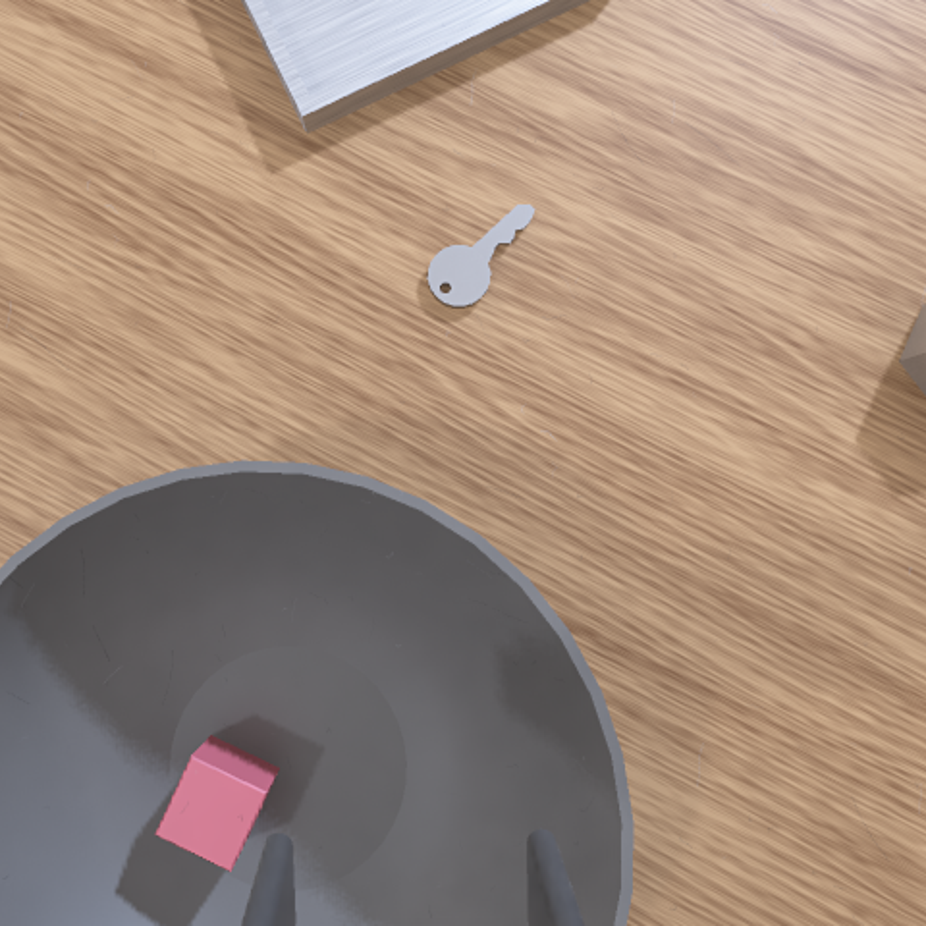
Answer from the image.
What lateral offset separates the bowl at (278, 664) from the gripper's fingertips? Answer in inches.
Left 1.7 inches.

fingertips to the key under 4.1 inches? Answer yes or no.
No.

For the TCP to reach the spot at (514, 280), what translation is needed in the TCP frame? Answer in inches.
Right 1.5 inches; up 5.2 inches; forward 5.4 inches.

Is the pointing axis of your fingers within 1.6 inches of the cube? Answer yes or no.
No.

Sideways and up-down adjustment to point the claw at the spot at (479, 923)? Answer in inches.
Right 0.9 inches; down 2.6 inches.

